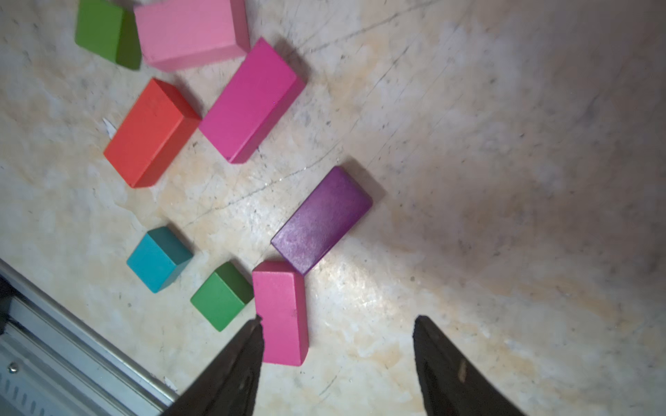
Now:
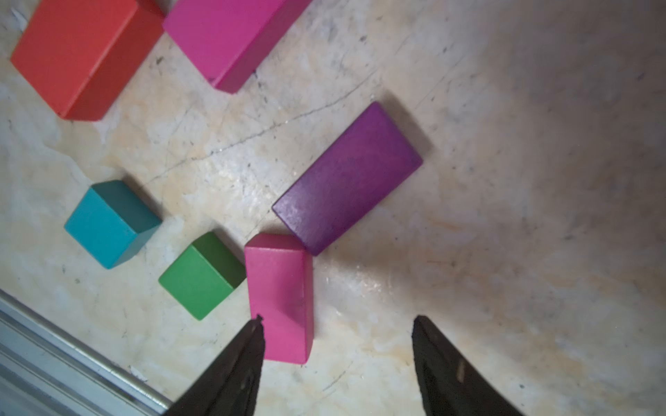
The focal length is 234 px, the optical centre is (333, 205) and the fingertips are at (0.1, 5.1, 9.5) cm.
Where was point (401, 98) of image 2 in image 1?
[358, 159]
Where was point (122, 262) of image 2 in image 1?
[164, 288]
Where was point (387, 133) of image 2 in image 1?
[345, 186]
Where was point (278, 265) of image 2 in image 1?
[276, 284]
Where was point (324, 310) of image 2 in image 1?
[315, 321]
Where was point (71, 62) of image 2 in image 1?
[141, 152]
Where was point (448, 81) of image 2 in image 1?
[389, 146]
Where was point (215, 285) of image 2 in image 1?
[231, 303]
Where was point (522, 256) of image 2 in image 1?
[464, 270]
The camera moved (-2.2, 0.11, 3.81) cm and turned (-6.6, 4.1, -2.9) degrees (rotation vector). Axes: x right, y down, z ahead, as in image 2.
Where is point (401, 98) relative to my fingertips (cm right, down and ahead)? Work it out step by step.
Match in image 1: (358, 159)
Lens distortion: small
With the camera's turn undone = (358, 159) rotated by (6.6, -4.1, 2.9) degrees = (345, 132)
Disparity in x = 345 - 401 = -56 px
Pixels from centre = 345 - 333 = 12 px
Depth = (focal length * move right - pixels from centre * move ahead) / disparity = (234 * (-2.2) - 12 * 3.81) / (-56) = (-514.8 - 45.72) / (-56) = -560.52 / (-56) = 10.0 cm
Right of the camera: about 2.9 cm
Down from the camera: about -4.3 cm
From the fingertips = (right, down, depth) - fingertips = (2.9, -4.3, 10.0) - (0.1, 5.1, 9.5) = (2.8, -9.4, 0.5) cm
If I closed now, would that point be between the fingertips? no
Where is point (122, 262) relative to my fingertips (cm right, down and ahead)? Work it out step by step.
Match in image 1: (164, 288)
Lens distortion: small
With the camera's turn undone = (164, 288) rotated by (6.6, -4.1, 2.9) degrees = (140, 253)
Disparity in x = 140 - 122 = 18 px
Pixels from centre = 140 - 333 = -193 px
Depth = (focal length * move right - pixels from centre * move ahead) / disparity = (234 * (-2.2) - (-193) * 3.81) / 18 = (-514.8 - (-735.33)) / 18 = 220.53 / 18 = 12.3 cm
Right of the camera: about -11.2 cm
Down from the camera: about 2.8 cm
From the fingertips = (right, down, depth) - fingertips = (-11.2, 2.8, 12.3) - (0.1, 5.1, 9.5) = (-11.3, -2.3, 2.8) cm
If I closed now, would that point be between the fingertips? no
